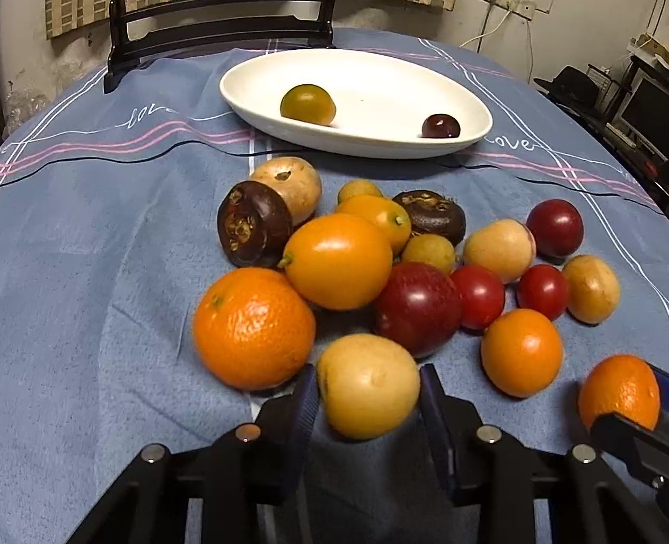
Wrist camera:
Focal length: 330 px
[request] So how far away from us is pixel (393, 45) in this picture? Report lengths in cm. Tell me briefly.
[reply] The depth of pixel (393, 45) is 49 centimetres.
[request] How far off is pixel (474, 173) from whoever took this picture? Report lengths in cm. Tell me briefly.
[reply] The distance from the camera to pixel (474, 173) is 24 centimetres.
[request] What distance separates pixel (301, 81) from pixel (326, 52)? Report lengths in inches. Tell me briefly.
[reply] Straight-line distance, pixel (301, 81) to pixel (326, 52): 3 inches.
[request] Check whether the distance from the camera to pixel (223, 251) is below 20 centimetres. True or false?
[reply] True
